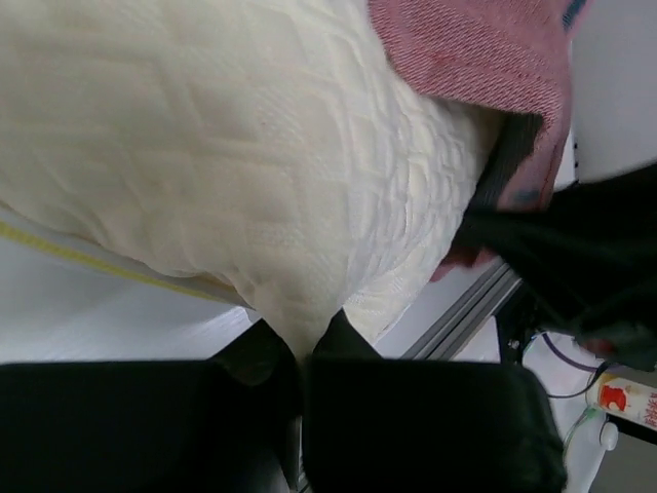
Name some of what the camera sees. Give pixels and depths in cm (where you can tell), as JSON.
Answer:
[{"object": "dull pink pillowcase", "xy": [482, 52]}, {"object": "cream quilted pillow", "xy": [258, 154], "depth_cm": 9.9}]

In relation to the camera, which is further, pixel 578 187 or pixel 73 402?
pixel 578 187

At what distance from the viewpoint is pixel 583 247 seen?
6.41 inches

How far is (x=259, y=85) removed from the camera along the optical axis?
100mm

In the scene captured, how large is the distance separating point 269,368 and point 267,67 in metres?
0.073

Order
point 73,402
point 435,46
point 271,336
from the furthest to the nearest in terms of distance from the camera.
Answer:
point 435,46
point 271,336
point 73,402

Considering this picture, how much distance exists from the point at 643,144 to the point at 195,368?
74.0cm

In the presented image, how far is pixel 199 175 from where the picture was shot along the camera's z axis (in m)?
0.104

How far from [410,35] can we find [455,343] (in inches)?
11.89

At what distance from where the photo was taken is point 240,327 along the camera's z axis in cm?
21.8

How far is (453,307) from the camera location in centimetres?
37.5

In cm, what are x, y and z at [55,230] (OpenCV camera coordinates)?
(-10.2, -0.7, 14.9)

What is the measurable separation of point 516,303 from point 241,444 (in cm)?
46.9

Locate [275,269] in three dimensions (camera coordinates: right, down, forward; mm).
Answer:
(-13, 5, 98)

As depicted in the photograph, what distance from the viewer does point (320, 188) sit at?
0.104m

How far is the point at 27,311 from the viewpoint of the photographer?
152 mm

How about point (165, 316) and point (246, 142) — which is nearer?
point (246, 142)

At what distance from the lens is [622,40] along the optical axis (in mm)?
547
